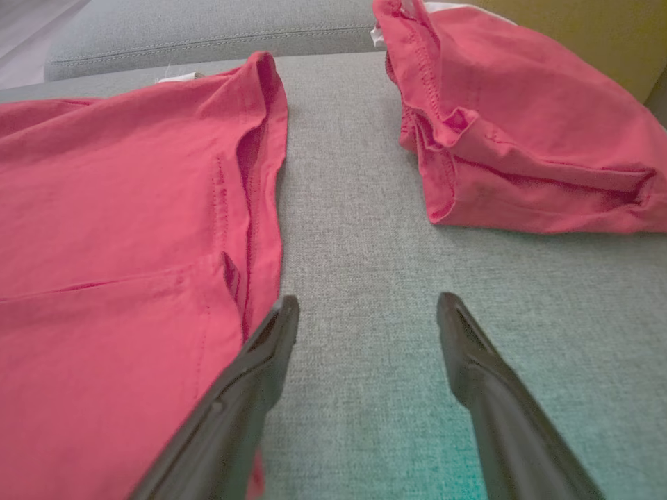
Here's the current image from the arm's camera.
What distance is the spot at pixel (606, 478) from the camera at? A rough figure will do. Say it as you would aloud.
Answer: nine centimetres
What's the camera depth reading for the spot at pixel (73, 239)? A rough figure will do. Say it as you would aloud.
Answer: sixteen centimetres
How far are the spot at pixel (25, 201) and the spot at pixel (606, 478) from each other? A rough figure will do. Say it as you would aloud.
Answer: twenty-seven centimetres
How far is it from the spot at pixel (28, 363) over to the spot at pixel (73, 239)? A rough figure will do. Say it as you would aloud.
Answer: six centimetres
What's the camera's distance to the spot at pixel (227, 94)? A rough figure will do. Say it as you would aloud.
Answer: twenty-two centimetres
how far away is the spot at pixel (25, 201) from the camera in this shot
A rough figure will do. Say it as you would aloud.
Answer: eighteen centimetres
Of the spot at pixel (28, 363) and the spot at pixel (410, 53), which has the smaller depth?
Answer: the spot at pixel (28, 363)
